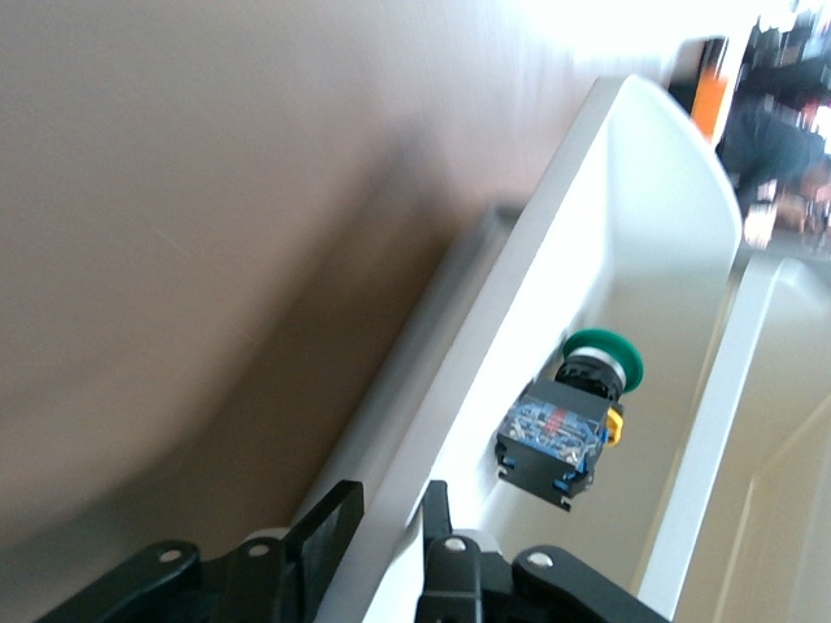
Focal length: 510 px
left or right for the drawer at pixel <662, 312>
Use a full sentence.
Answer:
For alignment with the drawer at pixel <662, 312>, the direction of travel is right.
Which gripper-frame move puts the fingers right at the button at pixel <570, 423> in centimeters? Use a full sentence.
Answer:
To touch the button at pixel <570, 423>, the robot must shift its gripper 7.1 centimetres right, 1.6 centimetres up and 4.0 centimetres forward.
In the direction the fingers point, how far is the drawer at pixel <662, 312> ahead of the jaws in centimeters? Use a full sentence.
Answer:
Depth-wise, along the approach, the drawer at pixel <662, 312> lies in front of the fingers by 9.6 centimetres.
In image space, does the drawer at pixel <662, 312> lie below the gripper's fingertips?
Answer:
No.
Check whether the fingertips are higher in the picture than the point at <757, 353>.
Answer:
No.
